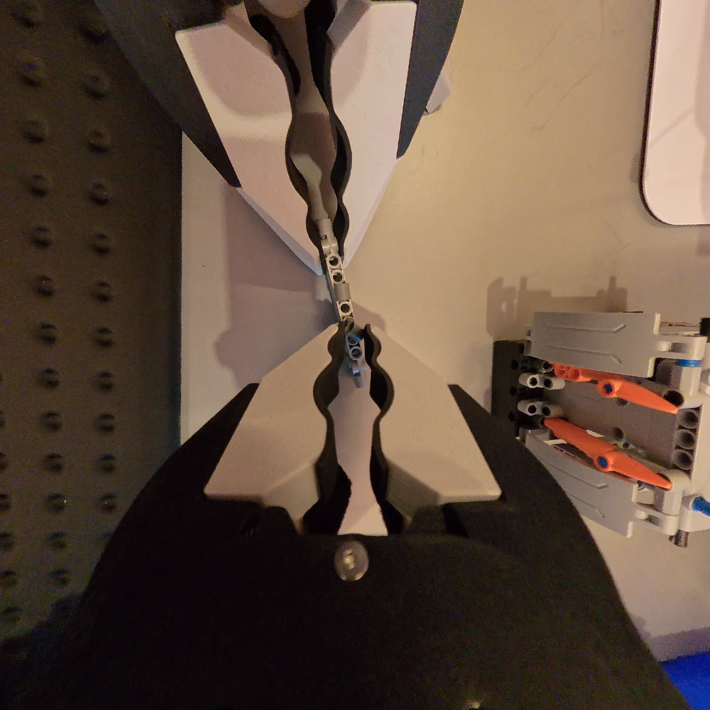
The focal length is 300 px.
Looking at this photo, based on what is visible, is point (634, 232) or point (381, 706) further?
point (634, 232)

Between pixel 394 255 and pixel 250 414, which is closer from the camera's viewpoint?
pixel 250 414

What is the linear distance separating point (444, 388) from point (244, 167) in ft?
0.333

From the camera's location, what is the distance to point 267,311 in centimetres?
17.2

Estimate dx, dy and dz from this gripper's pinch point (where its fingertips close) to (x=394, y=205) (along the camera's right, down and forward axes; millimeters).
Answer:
(22, -72, 21)

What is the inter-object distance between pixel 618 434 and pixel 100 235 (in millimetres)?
256

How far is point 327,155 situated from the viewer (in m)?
0.164

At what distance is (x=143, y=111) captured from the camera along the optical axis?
0.443 ft

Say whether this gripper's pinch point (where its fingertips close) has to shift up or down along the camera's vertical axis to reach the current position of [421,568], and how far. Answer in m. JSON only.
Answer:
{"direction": "down", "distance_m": 0.050}

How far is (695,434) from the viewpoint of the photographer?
10.8cm

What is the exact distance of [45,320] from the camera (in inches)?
5.45

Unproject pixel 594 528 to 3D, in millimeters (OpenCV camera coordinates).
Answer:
(187, 135, 232)

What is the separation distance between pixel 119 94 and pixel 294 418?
165 mm

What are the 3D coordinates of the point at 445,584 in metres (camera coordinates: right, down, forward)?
(0.014, 0.036, 0.047)

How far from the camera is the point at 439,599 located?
0.045 meters

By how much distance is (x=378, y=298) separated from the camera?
0.180m

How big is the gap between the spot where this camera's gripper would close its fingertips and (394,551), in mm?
113

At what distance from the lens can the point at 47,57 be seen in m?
0.124

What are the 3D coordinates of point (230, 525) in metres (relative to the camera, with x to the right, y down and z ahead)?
(-0.024, 0.033, 0.058)

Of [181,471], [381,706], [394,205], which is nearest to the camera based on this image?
[381,706]

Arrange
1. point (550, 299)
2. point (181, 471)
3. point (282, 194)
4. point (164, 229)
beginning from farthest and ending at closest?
1. point (550, 299)
2. point (164, 229)
3. point (282, 194)
4. point (181, 471)

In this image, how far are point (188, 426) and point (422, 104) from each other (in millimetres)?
190

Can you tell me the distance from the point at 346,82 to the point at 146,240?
115 millimetres

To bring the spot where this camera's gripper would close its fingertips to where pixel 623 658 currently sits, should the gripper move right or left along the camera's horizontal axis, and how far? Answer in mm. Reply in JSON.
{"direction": "right", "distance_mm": 38}

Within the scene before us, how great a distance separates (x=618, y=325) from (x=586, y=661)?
0.387 feet

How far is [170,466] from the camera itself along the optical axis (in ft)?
0.225

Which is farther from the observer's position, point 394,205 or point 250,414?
point 394,205
